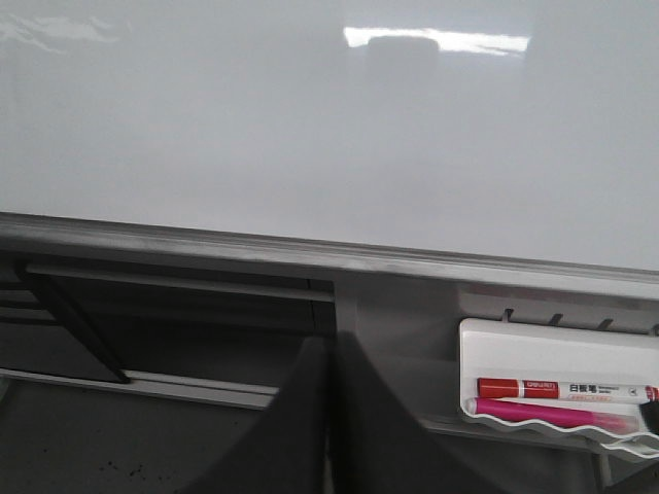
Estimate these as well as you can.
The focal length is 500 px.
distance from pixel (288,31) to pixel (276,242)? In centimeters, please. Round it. 13
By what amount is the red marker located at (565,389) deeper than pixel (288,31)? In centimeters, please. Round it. 14
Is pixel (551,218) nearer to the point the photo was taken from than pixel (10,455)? Yes
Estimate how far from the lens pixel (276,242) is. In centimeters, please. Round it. 34
